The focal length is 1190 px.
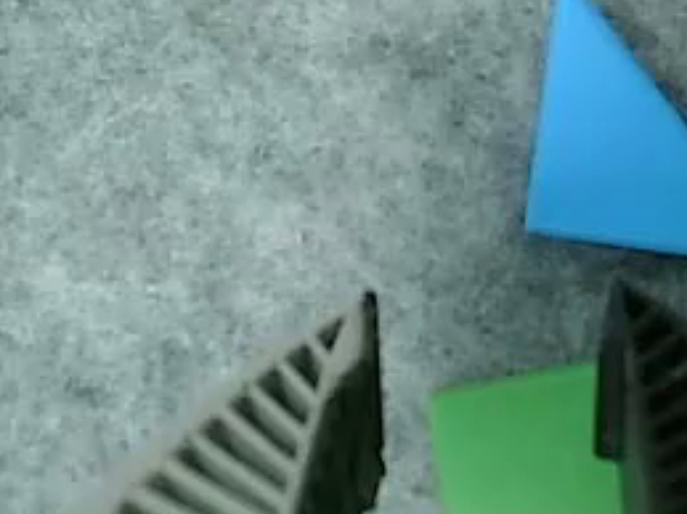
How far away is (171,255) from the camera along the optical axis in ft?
0.56

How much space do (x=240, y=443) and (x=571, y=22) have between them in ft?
0.24

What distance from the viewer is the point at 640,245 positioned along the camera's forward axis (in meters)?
0.15

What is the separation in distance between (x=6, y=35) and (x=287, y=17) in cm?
3.9

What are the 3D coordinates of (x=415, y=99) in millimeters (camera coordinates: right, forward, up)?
(10, 164, 22)

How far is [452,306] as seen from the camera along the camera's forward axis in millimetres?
163

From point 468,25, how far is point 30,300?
2.77 inches

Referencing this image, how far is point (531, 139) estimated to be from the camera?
16.1 centimetres

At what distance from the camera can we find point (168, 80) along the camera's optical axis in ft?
0.56

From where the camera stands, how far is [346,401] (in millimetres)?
118

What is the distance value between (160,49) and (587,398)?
0.248 feet

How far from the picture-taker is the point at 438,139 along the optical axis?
0.16 meters

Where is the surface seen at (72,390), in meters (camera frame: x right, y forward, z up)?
(-0.036, 0.171, -0.018)

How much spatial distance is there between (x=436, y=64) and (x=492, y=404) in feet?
0.15

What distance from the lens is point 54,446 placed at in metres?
0.17

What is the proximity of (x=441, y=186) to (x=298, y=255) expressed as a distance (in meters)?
0.02

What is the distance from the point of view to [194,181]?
0.553 feet

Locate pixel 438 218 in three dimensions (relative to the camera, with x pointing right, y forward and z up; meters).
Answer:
(0.013, 0.163, 0.005)
